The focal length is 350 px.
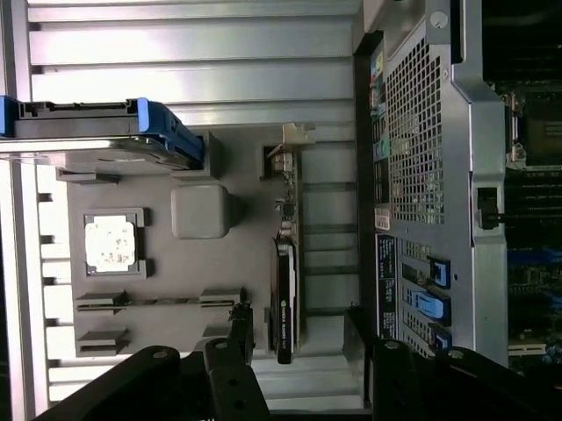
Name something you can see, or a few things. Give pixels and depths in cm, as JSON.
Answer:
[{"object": "gpu", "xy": [285, 285], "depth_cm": 24.9}]

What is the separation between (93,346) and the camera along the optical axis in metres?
0.31

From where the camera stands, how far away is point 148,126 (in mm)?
162

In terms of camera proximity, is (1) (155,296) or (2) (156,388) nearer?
(2) (156,388)

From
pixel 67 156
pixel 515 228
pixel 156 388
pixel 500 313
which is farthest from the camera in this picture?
pixel 515 228

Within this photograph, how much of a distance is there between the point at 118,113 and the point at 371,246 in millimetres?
232

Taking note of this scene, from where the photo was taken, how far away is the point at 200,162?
282 millimetres

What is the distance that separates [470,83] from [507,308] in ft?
0.36

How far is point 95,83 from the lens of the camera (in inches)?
12.75

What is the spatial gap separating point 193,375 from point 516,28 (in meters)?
0.38

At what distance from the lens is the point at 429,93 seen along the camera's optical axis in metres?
0.20

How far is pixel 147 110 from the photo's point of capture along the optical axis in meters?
0.16

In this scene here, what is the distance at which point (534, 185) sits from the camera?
1.022ft

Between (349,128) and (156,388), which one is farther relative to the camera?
(349,128)

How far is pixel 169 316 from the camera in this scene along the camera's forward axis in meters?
0.33

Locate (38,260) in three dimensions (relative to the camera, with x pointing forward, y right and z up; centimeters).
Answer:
(32.6, -23.0, -4.4)

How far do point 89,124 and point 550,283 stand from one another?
1.279 ft

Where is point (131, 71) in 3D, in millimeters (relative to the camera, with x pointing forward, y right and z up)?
(323, -140, 135)
